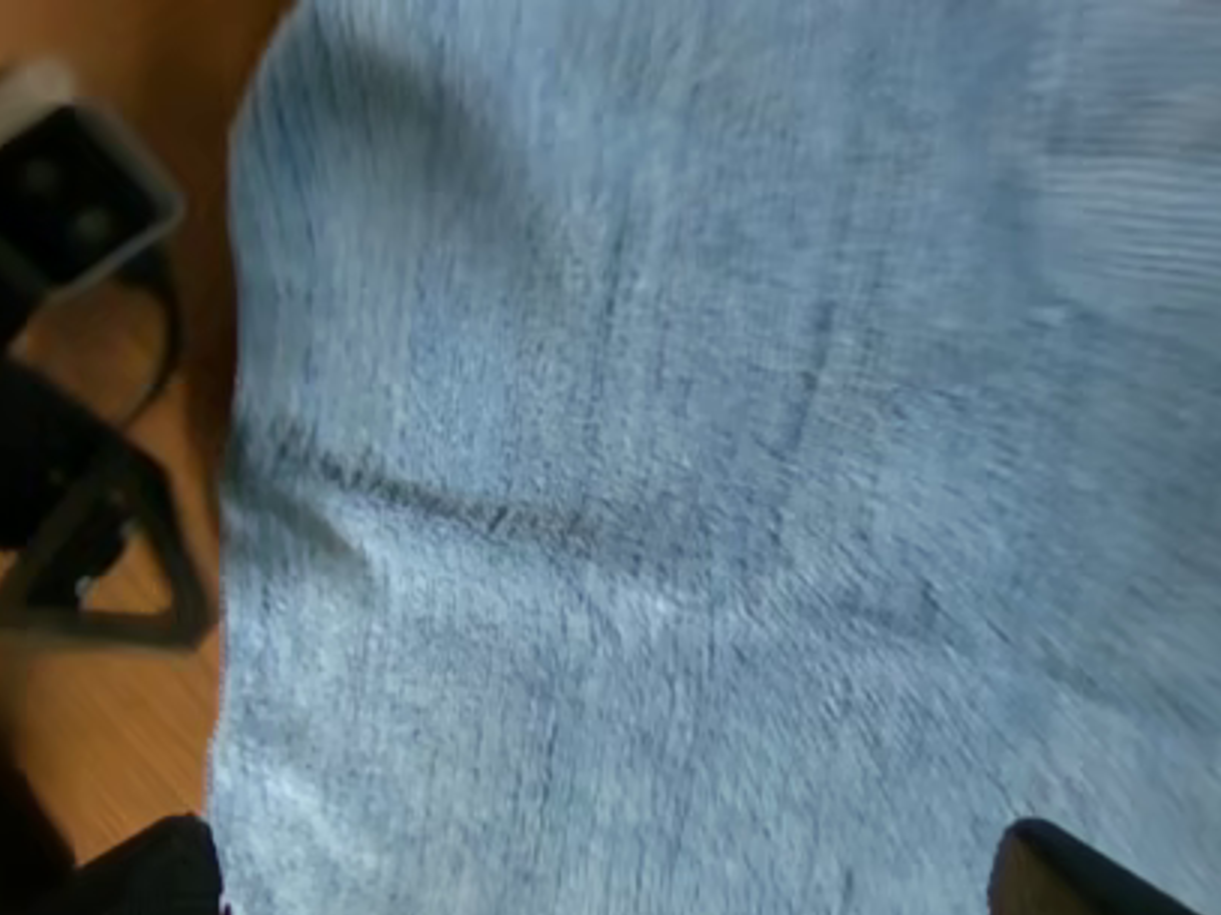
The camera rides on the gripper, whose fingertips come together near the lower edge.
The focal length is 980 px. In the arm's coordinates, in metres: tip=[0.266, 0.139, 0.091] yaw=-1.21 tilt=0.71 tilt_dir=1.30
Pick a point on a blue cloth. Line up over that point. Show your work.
Blue cloth: pixel (898, 439)
Where the gripper would land: (912, 710)
Gap right in the image ~ -0.002 m
Gap up in the image ~ 0.050 m
Image right, in the arm's axes = (cos(yaw), sin(yaw)) = (cos(-1.21), sin(-1.21)) = (0.353, -0.936)
Image up, in the arm's axes = (-sin(yaw), cos(yaw)) = (0.936, 0.353)
Move = gap right * image right + gap up * image up = -0.002 * (0.353, -0.936) + 0.050 * (0.936, 0.353) = (0.046, 0.020) m
Target = tip + move = (0.266, 0.139) + (0.046, 0.020) = (0.312, 0.159) m
Length of the move = sqrt(0.046**2 + 0.020**2) = 0.050 m
Lined up already (within 0.02 m)? 0.050 >= 0.02, so no
